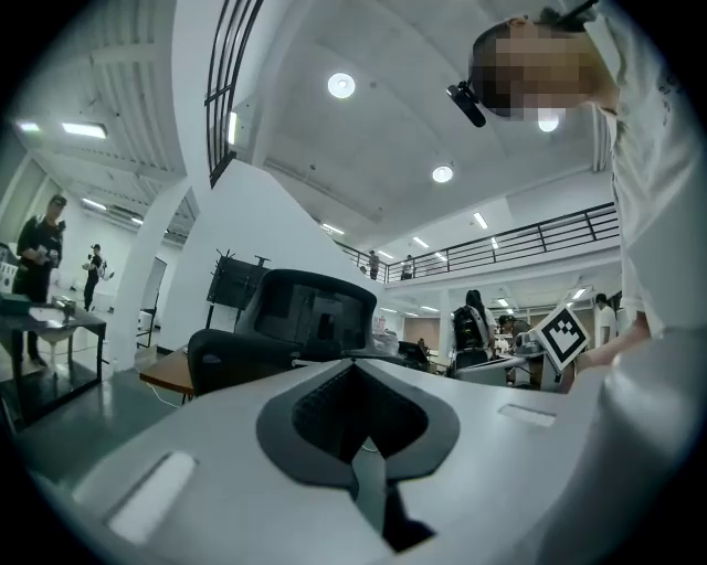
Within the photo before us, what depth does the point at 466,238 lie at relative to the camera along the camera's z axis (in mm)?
6566

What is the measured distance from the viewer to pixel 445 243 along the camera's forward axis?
7.21 m

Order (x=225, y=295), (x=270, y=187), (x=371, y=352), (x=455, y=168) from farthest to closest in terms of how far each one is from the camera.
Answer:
1. (x=455, y=168)
2. (x=270, y=187)
3. (x=225, y=295)
4. (x=371, y=352)

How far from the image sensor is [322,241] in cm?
325.8

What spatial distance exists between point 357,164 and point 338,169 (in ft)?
2.30

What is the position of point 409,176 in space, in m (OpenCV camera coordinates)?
(1.883, -3.451, 4.902)

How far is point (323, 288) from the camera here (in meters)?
0.36

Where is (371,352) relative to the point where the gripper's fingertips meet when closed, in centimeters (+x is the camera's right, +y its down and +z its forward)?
(3.8, 13.1, 28.2)

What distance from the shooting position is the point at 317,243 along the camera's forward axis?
317.1cm

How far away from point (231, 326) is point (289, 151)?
5.75 m

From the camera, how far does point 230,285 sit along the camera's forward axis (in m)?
1.99

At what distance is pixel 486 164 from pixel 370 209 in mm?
4518

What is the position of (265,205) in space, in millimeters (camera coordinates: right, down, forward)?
(-1550, -1297, 2618)

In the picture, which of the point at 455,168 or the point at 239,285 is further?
the point at 455,168

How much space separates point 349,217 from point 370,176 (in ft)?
7.72

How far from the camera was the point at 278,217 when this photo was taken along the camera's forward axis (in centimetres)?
274.3

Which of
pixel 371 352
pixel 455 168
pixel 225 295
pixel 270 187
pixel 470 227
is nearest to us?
pixel 371 352

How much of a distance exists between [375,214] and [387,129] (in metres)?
3.49

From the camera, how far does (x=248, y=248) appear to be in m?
2.33

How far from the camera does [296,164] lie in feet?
16.99

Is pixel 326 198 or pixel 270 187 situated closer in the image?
pixel 270 187

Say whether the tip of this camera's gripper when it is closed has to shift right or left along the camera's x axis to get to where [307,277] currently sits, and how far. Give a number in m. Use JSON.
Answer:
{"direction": "left", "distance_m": 0.105}

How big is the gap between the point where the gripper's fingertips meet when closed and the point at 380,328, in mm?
1893

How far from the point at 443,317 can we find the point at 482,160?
4.84m

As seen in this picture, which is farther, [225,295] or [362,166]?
[362,166]

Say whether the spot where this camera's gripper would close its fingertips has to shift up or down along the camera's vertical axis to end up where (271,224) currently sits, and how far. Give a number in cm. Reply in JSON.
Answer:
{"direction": "up", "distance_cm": 99.0}

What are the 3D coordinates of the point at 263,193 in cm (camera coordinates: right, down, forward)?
(-163.0, -155.2, 262.3)
